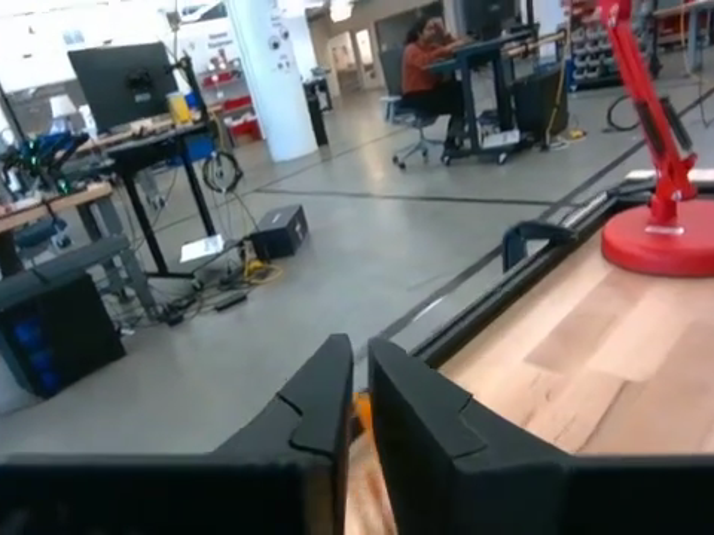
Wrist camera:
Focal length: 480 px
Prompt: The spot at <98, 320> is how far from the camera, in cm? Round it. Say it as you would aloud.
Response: Two hundred twenty-nine centimetres

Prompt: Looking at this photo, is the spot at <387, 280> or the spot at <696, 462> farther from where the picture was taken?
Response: The spot at <387, 280>

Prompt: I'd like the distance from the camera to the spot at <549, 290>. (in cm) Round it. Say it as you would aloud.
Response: Fifty-one centimetres

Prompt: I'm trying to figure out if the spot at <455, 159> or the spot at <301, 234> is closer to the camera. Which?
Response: The spot at <301, 234>

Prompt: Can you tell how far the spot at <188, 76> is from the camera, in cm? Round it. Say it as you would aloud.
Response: Two hundred eighty centimetres

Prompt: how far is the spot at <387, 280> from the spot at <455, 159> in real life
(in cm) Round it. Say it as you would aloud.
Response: Two hundred twenty-four centimetres

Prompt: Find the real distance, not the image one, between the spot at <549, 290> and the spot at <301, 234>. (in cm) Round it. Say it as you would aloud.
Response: Two hundred ninety-four centimetres

